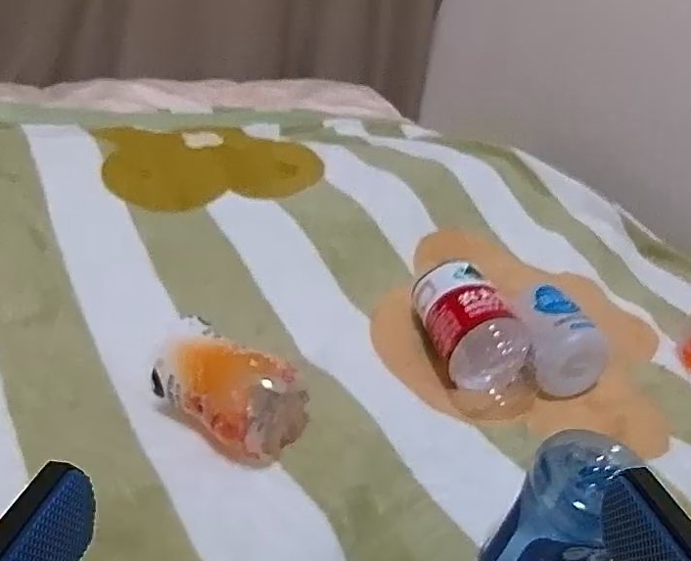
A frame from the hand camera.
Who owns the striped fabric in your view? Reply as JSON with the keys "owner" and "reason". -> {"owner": null, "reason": "The photo can't show who owns it."}
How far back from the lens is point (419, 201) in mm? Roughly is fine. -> 655
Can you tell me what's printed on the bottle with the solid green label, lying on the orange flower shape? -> Neither bottle on the orange shape has a solid green label; one has a mainly red and white label and the other has blue markings.
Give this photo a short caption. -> Plastic bottles on a striped blanket
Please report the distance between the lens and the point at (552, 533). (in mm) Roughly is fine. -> 250
